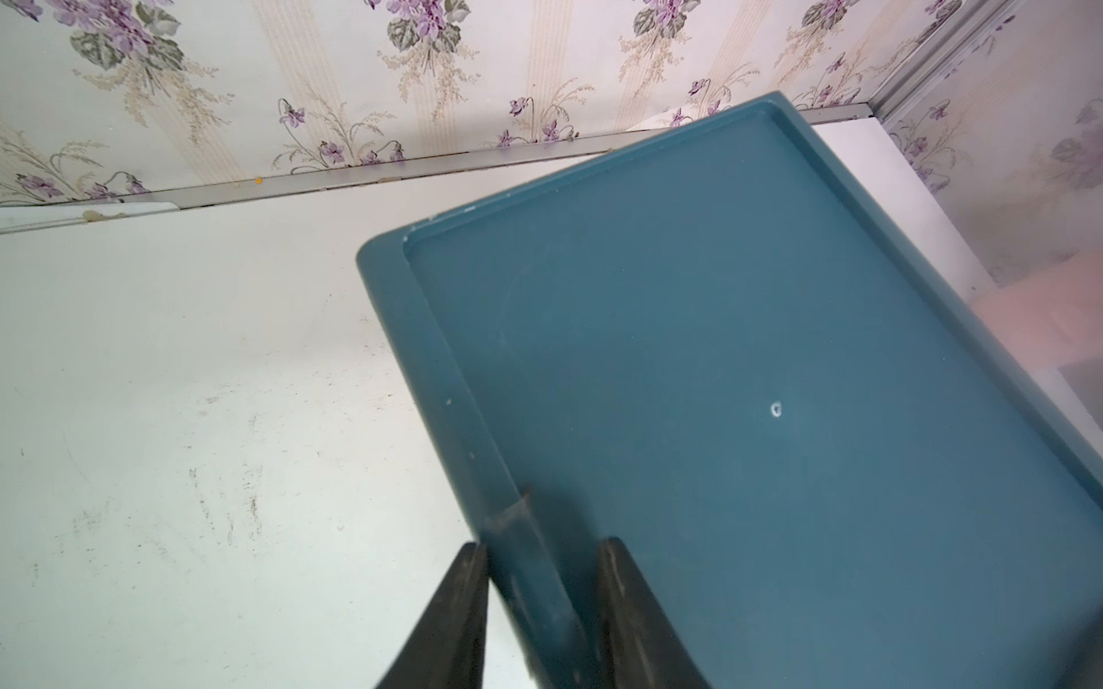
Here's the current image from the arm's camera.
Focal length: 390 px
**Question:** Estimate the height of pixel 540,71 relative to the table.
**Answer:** Its height is 5.9 cm.

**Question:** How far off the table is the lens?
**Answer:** It's 32.5 cm up.

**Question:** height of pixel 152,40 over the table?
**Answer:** It's 10.6 cm up.

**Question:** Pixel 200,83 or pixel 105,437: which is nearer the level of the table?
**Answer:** Pixel 105,437 is lower.

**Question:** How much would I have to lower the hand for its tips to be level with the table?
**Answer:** The tips are 21.9 cm up.

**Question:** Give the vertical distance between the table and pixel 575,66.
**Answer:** It's 6.0 cm up.

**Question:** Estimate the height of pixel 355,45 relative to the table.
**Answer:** It's 9.3 cm up.

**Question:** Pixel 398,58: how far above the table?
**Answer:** It's 8.1 cm up.

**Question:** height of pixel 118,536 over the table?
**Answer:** It's 0.0 cm up.

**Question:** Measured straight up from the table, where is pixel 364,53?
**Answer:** Its height is 8.6 cm.

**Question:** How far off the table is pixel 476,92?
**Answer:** It's 4.4 cm up.

